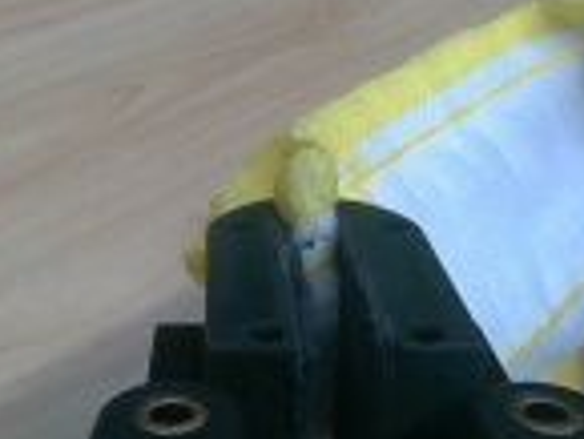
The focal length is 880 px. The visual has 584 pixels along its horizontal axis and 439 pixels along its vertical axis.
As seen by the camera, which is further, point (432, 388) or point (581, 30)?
point (581, 30)

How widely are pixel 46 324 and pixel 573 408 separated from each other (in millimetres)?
187

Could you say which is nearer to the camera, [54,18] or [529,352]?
[529,352]

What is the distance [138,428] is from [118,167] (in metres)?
0.22

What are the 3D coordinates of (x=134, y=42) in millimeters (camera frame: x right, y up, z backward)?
(-60, 67, -332)

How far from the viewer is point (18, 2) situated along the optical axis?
0.33m

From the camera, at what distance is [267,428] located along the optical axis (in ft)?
0.26

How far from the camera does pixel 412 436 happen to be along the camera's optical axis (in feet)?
0.26

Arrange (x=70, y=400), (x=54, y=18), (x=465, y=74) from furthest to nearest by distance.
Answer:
(x=54, y=18) → (x=70, y=400) → (x=465, y=74)

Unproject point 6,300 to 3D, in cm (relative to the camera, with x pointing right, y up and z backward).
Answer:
(-8.0, -2.3, -23.8)

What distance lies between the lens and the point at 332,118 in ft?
0.42

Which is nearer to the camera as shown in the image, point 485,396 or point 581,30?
point 485,396

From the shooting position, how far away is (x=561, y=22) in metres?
0.17

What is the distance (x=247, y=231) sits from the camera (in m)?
0.10

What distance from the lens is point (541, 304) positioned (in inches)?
5.46

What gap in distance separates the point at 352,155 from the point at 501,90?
0.133ft

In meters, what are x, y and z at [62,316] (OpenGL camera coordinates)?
(-0.064, -0.027, -0.239)

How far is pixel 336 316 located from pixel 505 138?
62 millimetres

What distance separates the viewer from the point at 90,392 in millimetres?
224

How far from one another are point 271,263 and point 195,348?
0.01 metres

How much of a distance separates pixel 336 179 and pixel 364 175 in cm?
1.1

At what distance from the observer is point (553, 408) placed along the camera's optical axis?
0.243ft

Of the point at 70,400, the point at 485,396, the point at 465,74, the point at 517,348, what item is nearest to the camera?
the point at 485,396
